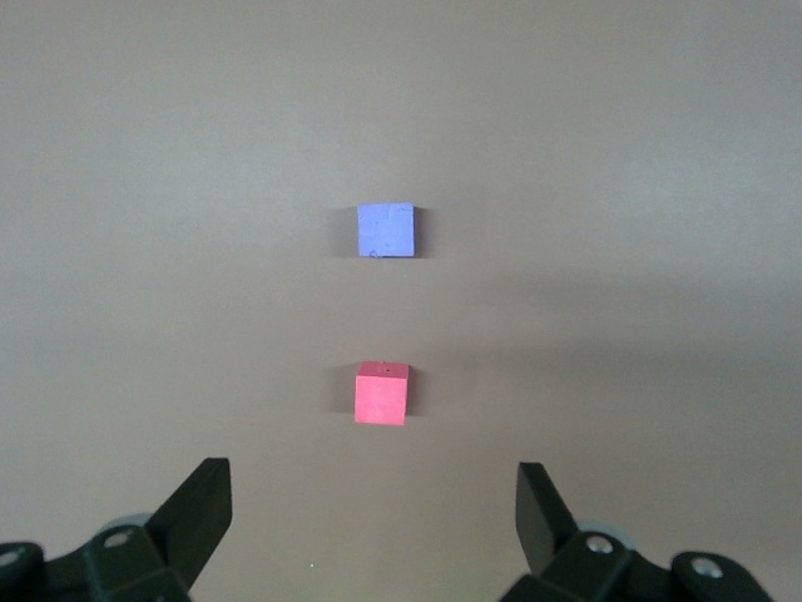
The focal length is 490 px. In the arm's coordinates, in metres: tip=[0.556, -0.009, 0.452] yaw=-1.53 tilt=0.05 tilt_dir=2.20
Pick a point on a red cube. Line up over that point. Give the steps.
Red cube: at (380, 394)
Going straight down, the gripper lands at: (413, 312)
Gap right in the picture ≈ -0.040 m
Gap up in the picture ≈ -0.090 m
Picture right, in the arm's axes = (cos(yaw), sin(yaw)) = (cos(-1.53), sin(-1.53)) = (0.041, -0.999)
Picture up, in the arm's axes = (-sin(yaw), cos(yaw)) = (0.999, 0.041)
Move = gap right × picture right + gap up × picture up = -0.040 × (0.041, -0.999) + (-0.090) × (0.999, 0.041) = (-0.092, 0.036) m
Goal = tip + move = (0.556, -0.009) + (-0.092, 0.036) = (0.464, 0.027) m
Distance to move = √((-0.092)² + 0.036²) = 0.099 m
Already lined up (within 0.02 m)? 0.099 ≥ 0.02, so no
